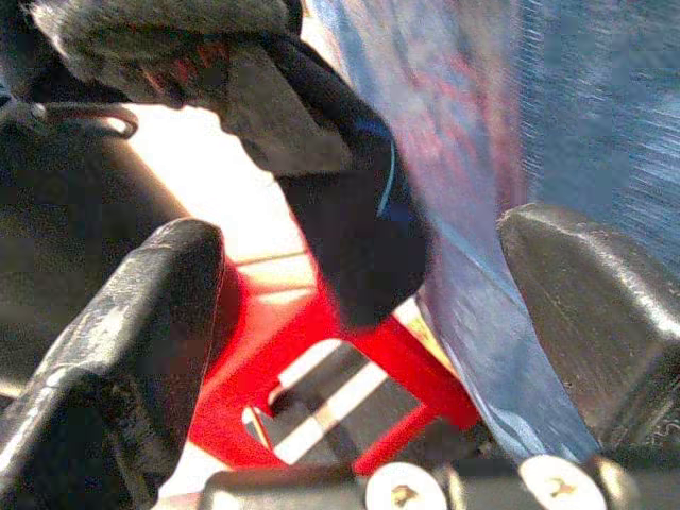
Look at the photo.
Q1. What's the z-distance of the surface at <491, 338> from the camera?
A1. 339 mm.

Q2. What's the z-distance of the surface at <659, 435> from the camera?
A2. 62 mm.

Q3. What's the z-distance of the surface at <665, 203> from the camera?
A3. 140 mm.

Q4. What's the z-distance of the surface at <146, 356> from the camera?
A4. 61 mm.

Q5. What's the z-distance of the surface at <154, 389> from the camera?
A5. 63 mm.

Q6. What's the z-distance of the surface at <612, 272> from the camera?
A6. 67 mm.

